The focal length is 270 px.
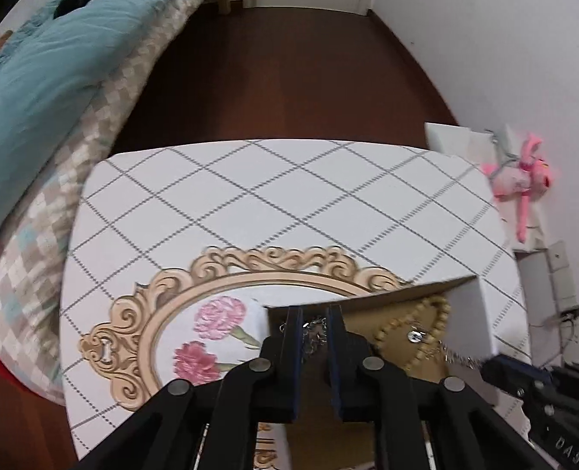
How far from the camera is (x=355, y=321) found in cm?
22.4

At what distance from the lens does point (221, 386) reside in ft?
0.205

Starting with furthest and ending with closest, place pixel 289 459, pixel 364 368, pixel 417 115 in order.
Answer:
pixel 417 115 > pixel 289 459 > pixel 364 368

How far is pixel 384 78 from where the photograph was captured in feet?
3.644

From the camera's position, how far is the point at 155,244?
9.52 inches

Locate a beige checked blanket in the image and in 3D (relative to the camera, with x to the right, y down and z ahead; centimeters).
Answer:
[134, 79], at (-31.1, -30.5, 38.9)

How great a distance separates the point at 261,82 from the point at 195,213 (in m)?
0.987

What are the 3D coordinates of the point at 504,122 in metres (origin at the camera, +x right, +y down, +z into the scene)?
(0.738, -0.407, 0.631)

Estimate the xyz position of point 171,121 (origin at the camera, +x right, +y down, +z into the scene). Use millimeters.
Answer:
(-464, -442, 890)

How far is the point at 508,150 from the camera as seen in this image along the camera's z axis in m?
0.590

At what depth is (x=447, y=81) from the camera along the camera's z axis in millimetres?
899

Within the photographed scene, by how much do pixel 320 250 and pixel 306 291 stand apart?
0.042 meters

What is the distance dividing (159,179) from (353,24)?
1.902 m

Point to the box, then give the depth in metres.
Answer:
[462, 308], 0.194 metres

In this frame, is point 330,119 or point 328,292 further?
point 330,119

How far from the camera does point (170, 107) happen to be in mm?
920

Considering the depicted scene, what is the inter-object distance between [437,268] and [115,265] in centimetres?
34.1

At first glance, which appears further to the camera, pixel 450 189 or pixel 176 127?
pixel 176 127

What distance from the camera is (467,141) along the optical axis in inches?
26.06
